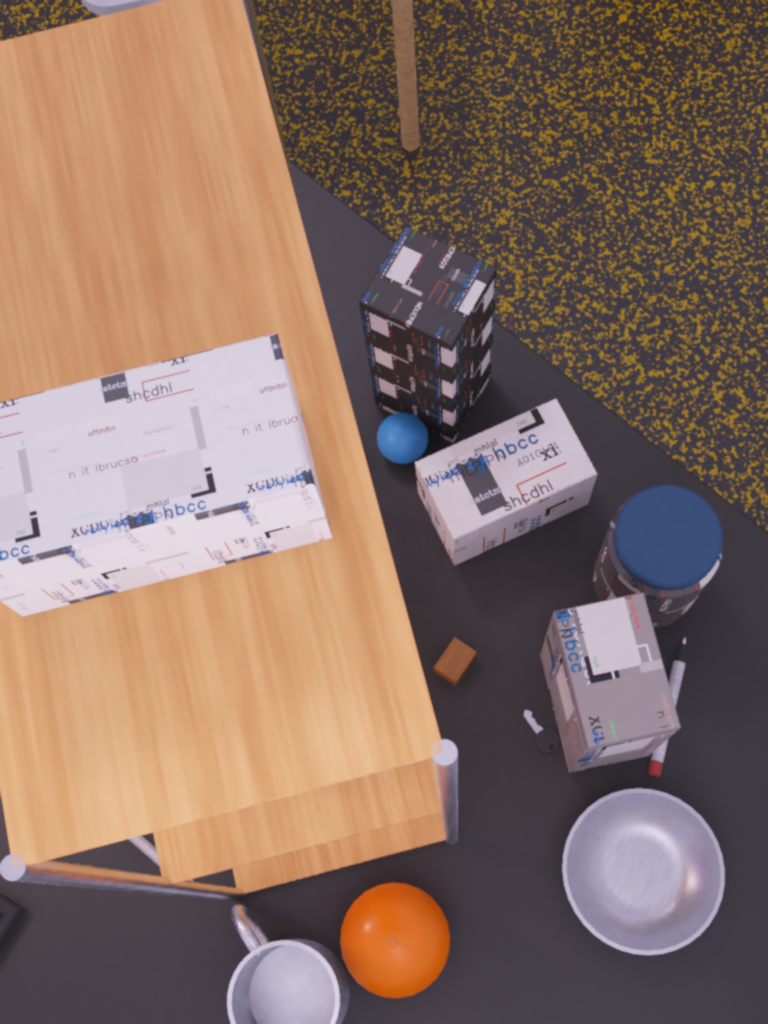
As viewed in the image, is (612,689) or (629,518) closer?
(612,689)

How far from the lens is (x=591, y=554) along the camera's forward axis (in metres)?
1.07

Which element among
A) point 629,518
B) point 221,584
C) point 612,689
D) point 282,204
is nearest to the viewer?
point 221,584

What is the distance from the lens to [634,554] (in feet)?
3.06

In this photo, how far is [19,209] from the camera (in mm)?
580

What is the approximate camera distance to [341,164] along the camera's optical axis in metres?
2.06

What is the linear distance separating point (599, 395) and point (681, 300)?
0.655 feet

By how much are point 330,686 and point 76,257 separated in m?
0.22

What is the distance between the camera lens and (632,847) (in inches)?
39.14

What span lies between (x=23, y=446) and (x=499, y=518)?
0.57m

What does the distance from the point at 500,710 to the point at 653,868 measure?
0.546ft

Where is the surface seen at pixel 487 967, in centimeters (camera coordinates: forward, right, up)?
(97.8, 7.8, -34.4)

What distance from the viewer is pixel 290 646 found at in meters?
0.51

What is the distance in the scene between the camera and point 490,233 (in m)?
2.00

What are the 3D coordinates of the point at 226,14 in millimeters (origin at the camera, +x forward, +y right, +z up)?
(606, -74, 233)

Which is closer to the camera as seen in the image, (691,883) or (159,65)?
(159,65)

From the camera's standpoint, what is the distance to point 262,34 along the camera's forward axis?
2138mm
